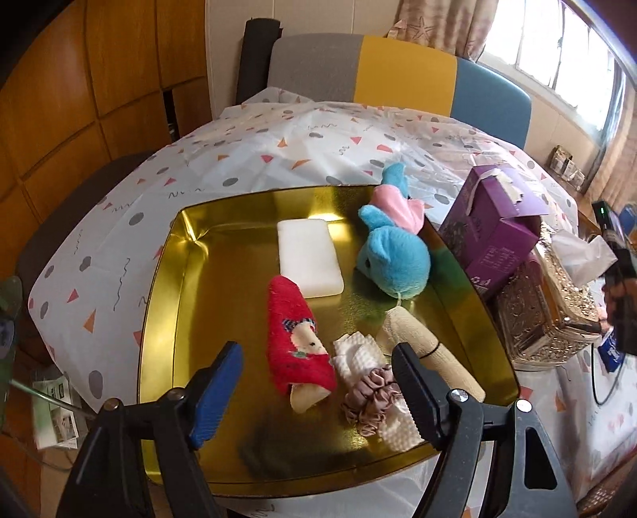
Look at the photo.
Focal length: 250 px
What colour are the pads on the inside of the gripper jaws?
Blue
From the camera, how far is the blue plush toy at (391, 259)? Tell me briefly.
19.4 centimetres.
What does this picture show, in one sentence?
A robot gripper is positioned in front of a tray of small household items on a cloth-covered surface.
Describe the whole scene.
A shiny gold tray holding several small soft items sits on a white cloth patterned with small coloured shapes. Boxes stand to the right of the tray, and a rounded backrest with coloured panels is behind it. Black gripper jaws reach in from the bottom of the view.
